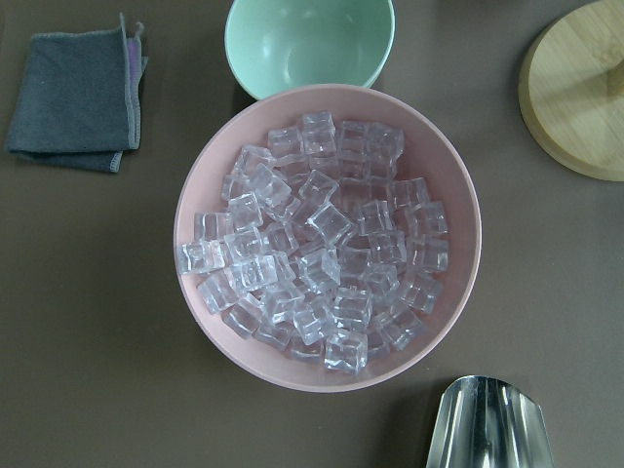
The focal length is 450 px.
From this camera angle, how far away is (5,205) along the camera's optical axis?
44.0 cm

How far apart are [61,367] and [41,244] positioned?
117 mm

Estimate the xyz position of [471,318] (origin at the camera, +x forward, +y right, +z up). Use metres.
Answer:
(0.361, 0.127, -0.069)

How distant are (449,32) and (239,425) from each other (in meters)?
0.383

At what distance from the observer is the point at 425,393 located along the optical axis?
14.14 inches

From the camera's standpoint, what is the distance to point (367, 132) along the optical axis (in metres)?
0.328

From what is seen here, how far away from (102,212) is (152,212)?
0.050 m

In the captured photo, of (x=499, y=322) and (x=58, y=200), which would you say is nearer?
(x=499, y=322)

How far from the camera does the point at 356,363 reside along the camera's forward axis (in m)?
0.293

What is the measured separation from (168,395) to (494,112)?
1.211ft

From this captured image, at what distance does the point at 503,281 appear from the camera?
361 millimetres

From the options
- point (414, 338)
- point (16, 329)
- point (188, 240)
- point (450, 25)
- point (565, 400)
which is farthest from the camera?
point (16, 329)

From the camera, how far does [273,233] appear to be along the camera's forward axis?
330mm

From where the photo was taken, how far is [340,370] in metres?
0.295

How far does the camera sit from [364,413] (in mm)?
364

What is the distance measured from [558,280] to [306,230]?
20.3cm

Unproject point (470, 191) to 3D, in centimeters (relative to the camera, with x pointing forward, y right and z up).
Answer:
(27.7, 9.7, 2.5)

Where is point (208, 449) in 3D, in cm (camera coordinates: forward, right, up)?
(37.9, -8.8, -18.3)

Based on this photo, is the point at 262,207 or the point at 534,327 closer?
the point at 262,207

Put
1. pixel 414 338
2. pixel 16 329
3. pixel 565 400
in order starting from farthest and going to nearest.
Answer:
pixel 16 329
pixel 565 400
pixel 414 338

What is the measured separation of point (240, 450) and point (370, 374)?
6.44 inches

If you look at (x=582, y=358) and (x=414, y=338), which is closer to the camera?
(x=414, y=338)

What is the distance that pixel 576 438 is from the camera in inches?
13.34
